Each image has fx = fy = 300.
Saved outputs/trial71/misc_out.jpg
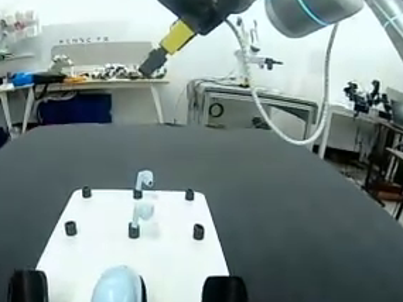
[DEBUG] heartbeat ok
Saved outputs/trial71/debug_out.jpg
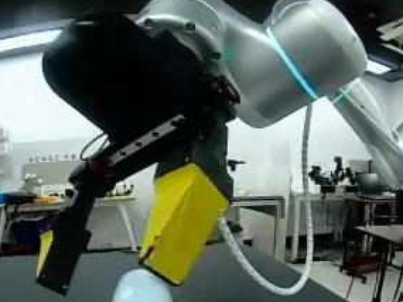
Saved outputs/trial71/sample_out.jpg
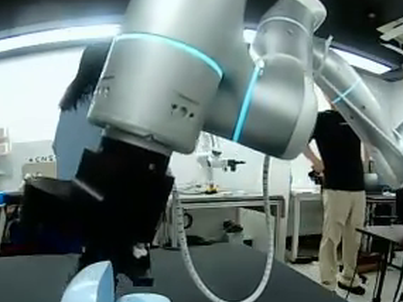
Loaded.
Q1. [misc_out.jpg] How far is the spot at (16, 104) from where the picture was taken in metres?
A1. I'd estimate 2.584 m.

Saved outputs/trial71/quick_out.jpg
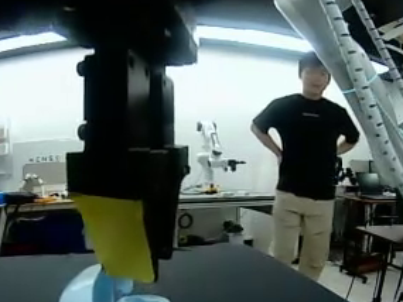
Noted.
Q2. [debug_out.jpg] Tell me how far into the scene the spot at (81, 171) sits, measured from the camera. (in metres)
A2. Maybe 0.200 m.

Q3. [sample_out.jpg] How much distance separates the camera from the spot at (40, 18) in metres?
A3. Somewhere near 2.536 m.

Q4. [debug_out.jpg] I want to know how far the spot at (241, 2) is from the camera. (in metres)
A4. I'd say 3.026 m.

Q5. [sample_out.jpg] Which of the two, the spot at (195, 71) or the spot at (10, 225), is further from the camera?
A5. That's the spot at (10, 225).

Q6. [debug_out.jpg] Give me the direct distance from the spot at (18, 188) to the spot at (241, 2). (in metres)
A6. It comes to 3.121 m.

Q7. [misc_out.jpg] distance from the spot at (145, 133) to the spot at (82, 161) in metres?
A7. Close to 0.216 m.

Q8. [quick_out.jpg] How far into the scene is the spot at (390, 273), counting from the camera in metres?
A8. 2.378 m.

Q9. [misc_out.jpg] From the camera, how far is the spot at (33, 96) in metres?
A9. I'd say 2.383 m.

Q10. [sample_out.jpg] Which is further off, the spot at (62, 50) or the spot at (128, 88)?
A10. The farther one is the spot at (62, 50).

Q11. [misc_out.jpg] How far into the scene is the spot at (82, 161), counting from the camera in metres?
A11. Around 0.465 m.

